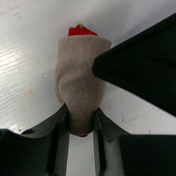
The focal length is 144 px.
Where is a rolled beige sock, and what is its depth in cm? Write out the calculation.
Pixel: (78, 73)
Edges: (72, 134), (86, 28)
Span in pixels = √((86 - 72)² + (134 - 28)²) = 107 px
Physical span ≈ 9.1 cm
Depth = focal length × physical span / span in pixels = 144 × 9.1 / 107 = 12.2 cm
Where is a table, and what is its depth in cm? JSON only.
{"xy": [8, 55], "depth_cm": 13.4}
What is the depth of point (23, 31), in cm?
13.3
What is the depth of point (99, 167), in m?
0.071
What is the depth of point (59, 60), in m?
0.121
